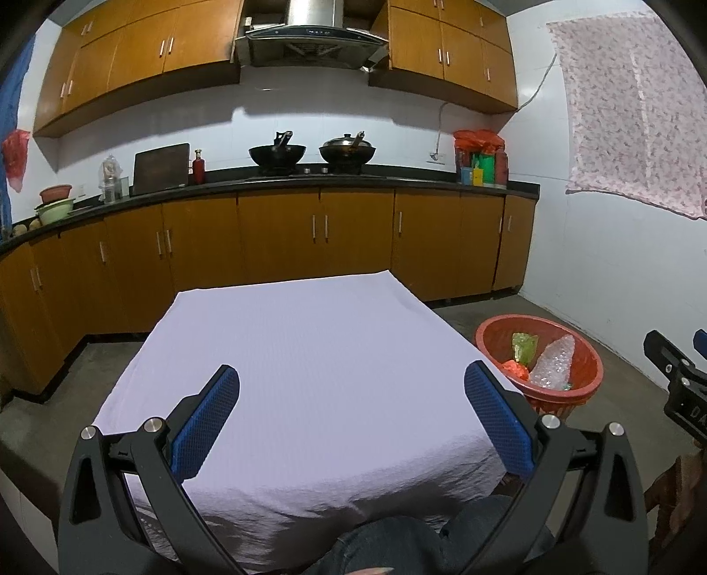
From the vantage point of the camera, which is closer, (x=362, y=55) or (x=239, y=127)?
(x=362, y=55)

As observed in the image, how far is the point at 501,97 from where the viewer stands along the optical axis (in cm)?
142.9

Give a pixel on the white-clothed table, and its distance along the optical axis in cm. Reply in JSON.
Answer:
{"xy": [309, 354], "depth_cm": 41.1}

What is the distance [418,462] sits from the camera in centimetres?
23.1

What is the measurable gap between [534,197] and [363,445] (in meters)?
2.015

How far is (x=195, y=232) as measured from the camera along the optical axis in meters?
1.092

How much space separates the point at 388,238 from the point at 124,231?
1368 mm

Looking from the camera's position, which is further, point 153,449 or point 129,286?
point 129,286

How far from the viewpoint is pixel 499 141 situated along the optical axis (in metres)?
1.707

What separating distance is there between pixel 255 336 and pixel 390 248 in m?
1.069

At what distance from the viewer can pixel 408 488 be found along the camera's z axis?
0.223 meters

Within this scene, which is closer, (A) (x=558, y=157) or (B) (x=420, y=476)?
(B) (x=420, y=476)

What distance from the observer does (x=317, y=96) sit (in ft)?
4.873

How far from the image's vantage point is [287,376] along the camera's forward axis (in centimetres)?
36.0

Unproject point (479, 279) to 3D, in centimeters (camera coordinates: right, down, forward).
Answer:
(84.0, -5.2, 167.0)

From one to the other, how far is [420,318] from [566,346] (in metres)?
0.328

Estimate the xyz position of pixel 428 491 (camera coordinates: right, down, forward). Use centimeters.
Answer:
(8.8, 23.5, 23.9)

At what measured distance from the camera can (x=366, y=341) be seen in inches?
17.63
